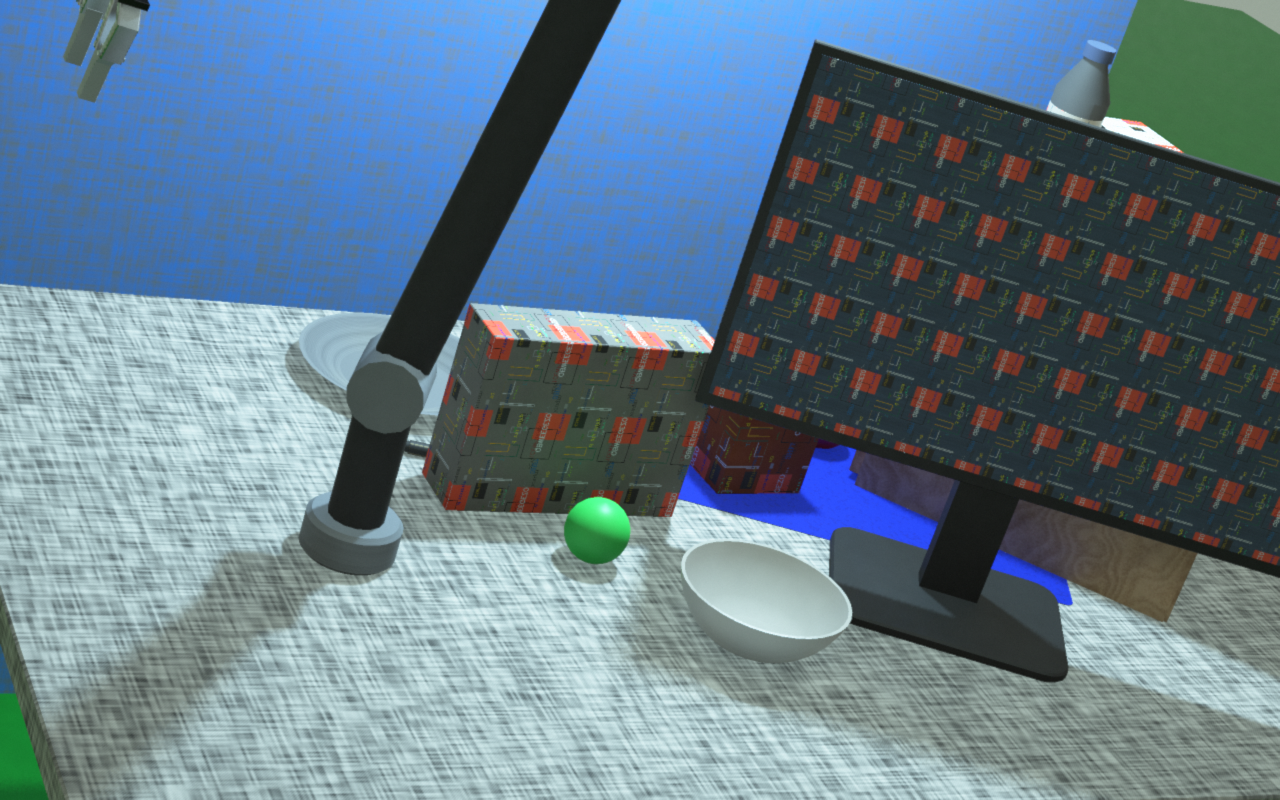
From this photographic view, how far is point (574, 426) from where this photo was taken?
2.03 m

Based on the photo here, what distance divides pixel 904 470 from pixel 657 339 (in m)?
0.36

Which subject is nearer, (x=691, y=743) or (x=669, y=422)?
(x=691, y=743)

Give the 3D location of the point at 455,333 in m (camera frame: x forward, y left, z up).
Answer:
(2.349, 0.184, 0.066)

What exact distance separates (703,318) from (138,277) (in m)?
0.69

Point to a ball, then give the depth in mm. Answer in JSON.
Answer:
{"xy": [597, 530], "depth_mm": 1978}

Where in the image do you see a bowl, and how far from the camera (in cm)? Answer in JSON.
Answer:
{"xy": [762, 600], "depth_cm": 201.4}

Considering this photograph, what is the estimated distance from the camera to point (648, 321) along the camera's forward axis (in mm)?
2072

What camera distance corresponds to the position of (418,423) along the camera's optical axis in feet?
7.06

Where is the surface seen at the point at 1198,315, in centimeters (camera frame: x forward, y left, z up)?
(198.8, -47.1, 7.1)

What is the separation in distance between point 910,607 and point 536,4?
2.739 feet

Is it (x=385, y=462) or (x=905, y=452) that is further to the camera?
(x=905, y=452)

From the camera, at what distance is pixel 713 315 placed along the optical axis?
284.2 centimetres

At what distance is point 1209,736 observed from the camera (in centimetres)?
205.4

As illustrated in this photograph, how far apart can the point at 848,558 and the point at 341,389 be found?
48.9cm

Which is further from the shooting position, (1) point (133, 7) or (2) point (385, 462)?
(2) point (385, 462)

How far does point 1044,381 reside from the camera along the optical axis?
2024 mm

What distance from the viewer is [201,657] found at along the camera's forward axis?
1721 millimetres

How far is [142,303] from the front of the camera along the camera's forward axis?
220.8 cm
